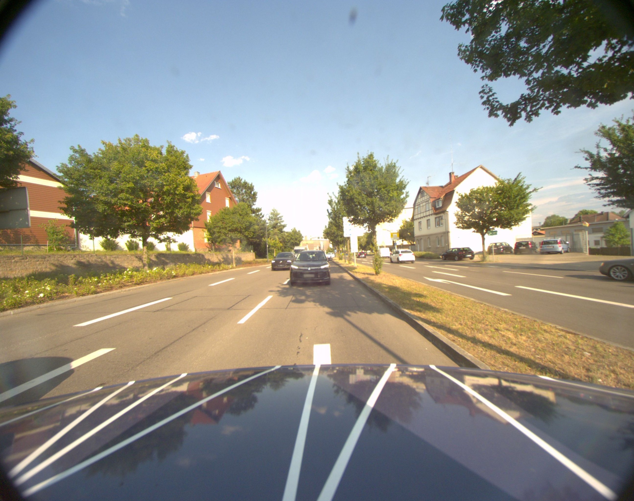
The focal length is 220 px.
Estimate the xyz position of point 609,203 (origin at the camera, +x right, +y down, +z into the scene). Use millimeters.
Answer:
(14602, -2499, 11179)

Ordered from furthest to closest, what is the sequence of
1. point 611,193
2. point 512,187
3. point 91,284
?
1. point 512,187
2. point 611,193
3. point 91,284

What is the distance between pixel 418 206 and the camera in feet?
130

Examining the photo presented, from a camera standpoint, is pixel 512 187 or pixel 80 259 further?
pixel 512 187

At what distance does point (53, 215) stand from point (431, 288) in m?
27.7

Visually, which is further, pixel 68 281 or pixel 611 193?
pixel 611 193

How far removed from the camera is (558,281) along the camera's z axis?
9.74 metres

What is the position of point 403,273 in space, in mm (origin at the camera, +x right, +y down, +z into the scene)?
(5649, 1347, 14789)

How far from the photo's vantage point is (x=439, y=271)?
1551 centimetres

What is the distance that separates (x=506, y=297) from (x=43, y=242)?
2930cm

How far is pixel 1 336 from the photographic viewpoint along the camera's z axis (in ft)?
16.4

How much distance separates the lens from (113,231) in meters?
12.5

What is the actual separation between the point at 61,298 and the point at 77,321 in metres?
3.87

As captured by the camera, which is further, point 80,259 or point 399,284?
point 80,259

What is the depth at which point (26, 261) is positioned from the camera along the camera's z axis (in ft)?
46.4

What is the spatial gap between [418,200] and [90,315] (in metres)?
42.7

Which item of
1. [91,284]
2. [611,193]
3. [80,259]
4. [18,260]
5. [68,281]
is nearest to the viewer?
[91,284]

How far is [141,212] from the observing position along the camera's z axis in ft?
43.4

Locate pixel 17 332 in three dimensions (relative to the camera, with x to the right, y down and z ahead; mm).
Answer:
(-6973, 1851, 5171)

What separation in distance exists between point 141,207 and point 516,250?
115 feet

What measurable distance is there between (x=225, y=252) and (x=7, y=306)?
26340 millimetres

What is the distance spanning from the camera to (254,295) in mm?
8859

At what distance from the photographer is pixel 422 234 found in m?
38.9
